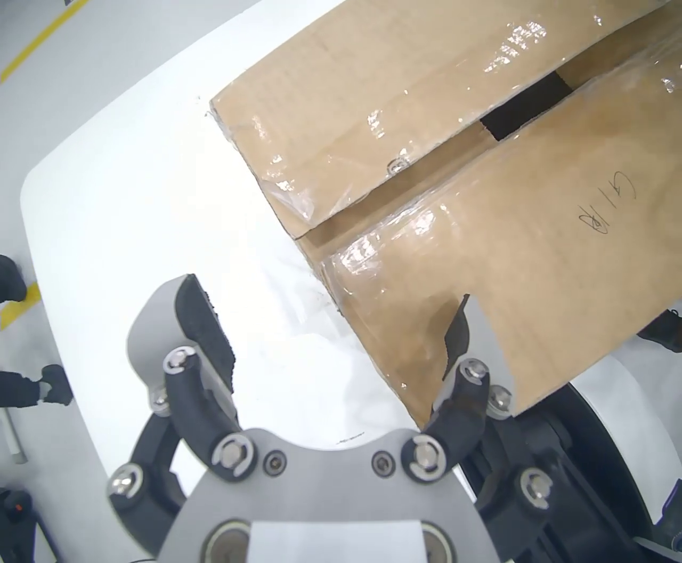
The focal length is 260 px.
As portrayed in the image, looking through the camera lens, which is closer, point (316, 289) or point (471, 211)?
point (471, 211)

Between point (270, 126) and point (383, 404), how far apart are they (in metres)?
0.288

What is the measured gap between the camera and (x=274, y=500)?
0.051 meters

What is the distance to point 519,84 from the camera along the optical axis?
0.409 feet

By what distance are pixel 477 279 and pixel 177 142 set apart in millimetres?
405

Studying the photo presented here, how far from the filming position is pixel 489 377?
0.081m

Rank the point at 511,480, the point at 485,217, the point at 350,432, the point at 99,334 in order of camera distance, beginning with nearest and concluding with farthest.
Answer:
the point at 511,480, the point at 485,217, the point at 350,432, the point at 99,334

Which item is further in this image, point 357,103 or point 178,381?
point 357,103

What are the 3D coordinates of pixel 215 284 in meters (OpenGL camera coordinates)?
(-0.149, -0.001, -0.323)

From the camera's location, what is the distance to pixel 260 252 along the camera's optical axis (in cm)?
31.6

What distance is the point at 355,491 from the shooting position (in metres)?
0.052

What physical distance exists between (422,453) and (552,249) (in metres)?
0.124

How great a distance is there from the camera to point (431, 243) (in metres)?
0.131

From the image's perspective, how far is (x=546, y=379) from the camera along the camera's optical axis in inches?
4.81

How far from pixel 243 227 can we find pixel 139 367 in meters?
0.259

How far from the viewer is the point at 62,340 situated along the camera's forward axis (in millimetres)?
354

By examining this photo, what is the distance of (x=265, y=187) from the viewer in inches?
5.71

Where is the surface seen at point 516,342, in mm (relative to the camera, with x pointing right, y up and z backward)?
(92, -29, -124)

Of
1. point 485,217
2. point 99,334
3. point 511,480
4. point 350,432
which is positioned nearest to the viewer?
point 511,480

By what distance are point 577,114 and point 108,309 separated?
0.513 meters

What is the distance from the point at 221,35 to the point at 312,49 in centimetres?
32.1

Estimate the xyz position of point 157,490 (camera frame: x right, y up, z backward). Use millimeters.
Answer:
(-47, -56, -64)

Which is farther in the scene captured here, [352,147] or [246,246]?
[246,246]
